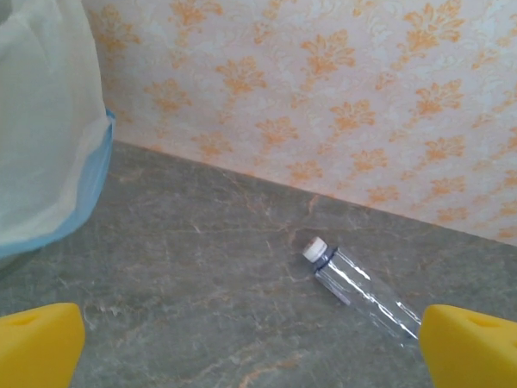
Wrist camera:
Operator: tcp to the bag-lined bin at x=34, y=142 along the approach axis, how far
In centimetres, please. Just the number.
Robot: 11.0
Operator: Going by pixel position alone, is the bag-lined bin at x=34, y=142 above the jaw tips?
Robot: yes
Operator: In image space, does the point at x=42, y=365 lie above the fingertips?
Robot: no
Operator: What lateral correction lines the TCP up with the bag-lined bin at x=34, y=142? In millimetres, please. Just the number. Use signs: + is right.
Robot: -121
